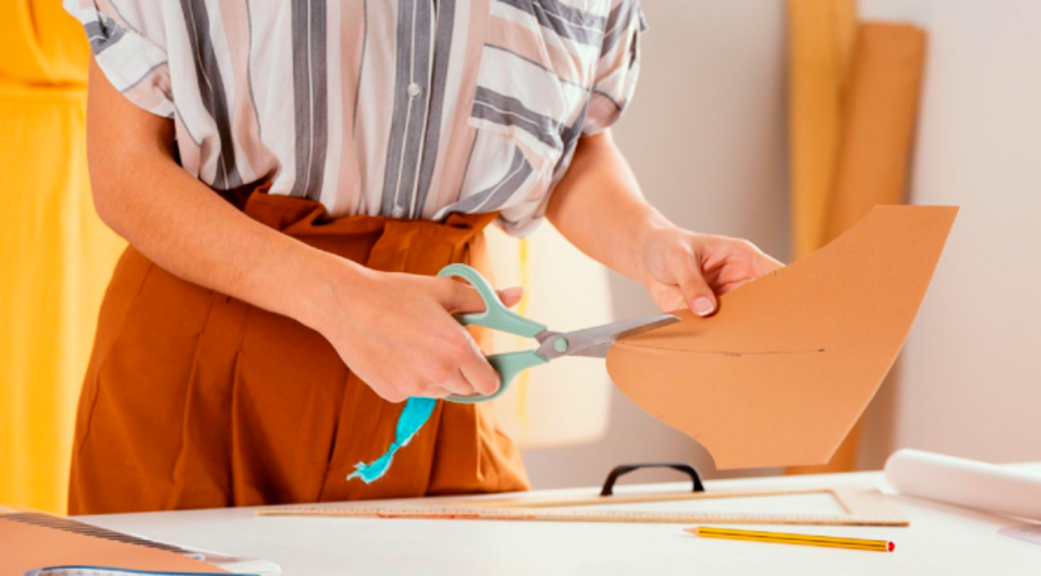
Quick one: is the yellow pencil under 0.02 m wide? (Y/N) Y.
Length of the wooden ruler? Approx. 0.58 m.
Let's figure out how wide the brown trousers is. Approx. 0.38 m.
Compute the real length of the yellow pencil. Approx. 0.17 m.
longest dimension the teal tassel Approx. 0.09 m.
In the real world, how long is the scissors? Approx. 0.18 m.
